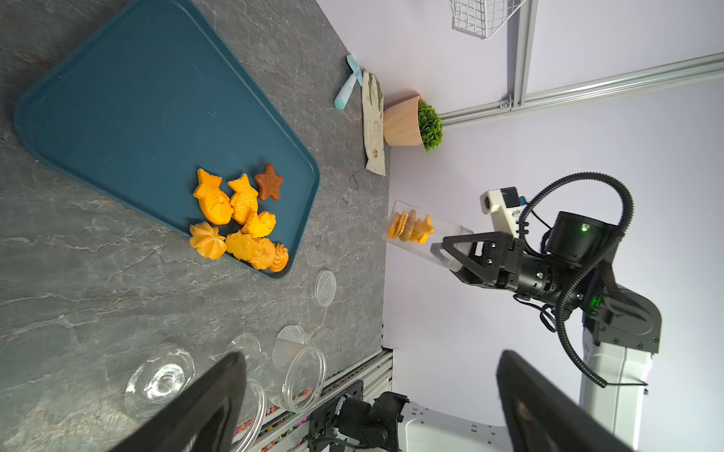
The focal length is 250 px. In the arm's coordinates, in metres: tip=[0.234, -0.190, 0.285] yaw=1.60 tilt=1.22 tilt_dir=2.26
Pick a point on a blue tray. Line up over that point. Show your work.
Blue tray: pixel (149, 107)
Spot straight below the gripper: (72, 312)
Offset right in the image ≈ 0.028 m
Offset up in the image ≈ 0.181 m
Image right, in the arm's axes = (cos(yaw), sin(yaw)) = (cos(1.60), sin(1.60)) = (-0.029, 1.000)
Image up, in the arm's axes = (-sin(yaw), cos(yaw)) = (-1.000, -0.029)
Move = offset right × image right + offset up × image up = 0.028 × (-0.029, 1.000) + 0.181 × (-1.000, -0.029) = (-0.182, 0.023) m
Goal = tip + move = (0.234, -0.190) + (-0.182, 0.023) = (0.052, -0.167) m
Length of the move = √((-0.182)² + 0.023²) = 0.183 m
Lined up before moving (within 0.02 m)? 0.183 ≥ 0.02, so no
